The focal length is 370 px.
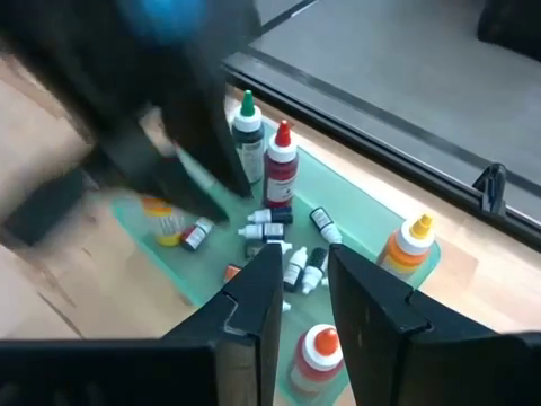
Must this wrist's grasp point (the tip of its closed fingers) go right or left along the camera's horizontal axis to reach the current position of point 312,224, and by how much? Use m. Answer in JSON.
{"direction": "right", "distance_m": 0.035}

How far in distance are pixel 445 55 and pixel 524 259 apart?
2.18 meters

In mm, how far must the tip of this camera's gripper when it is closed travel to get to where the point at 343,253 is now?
12

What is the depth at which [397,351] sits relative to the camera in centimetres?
6.6

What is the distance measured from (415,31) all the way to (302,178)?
92.92 inches

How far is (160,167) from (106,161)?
0.088 feet

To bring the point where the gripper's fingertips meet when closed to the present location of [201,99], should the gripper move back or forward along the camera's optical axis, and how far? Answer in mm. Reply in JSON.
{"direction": "forward", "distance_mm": 87}

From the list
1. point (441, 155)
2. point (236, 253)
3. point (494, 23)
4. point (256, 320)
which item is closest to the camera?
point (256, 320)

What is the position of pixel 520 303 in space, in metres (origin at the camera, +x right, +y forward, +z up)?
(0.257, 0.369, -0.104)

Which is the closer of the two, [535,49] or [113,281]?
[113,281]

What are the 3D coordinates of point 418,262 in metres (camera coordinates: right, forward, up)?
(0.127, 0.311, -0.051)

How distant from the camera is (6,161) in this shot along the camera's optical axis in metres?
0.45

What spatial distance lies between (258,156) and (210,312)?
35.3 centimetres

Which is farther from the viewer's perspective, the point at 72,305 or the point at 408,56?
the point at 408,56

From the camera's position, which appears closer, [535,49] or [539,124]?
[539,124]

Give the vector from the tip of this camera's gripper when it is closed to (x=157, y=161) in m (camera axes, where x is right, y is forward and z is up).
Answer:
(-0.069, 0.076, 0.039)

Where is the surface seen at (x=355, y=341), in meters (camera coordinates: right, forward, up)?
(0.021, 0.089, -0.034)

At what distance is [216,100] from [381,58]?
7.285 feet

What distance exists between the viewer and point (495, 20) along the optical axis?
2.16 metres

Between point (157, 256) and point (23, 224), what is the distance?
0.816 ft

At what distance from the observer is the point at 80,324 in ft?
1.11

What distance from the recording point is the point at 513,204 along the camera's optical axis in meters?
1.55

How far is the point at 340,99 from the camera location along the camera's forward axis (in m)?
1.91

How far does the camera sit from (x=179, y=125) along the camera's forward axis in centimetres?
21.9

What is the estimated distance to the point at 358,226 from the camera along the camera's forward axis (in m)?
0.42

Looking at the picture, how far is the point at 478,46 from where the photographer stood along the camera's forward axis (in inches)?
89.35

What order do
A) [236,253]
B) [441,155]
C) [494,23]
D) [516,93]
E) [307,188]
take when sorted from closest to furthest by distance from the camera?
[236,253], [307,188], [441,155], [516,93], [494,23]
